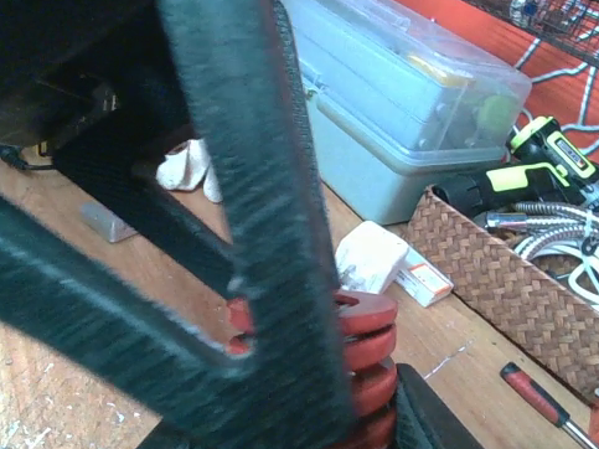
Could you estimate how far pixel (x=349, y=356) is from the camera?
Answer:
It's 7.6 cm away.
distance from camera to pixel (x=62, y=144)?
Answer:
Maybe 11.7 cm.
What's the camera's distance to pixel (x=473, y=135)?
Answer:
Around 57.6 cm.
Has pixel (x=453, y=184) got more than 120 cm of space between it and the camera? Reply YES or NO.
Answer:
NO
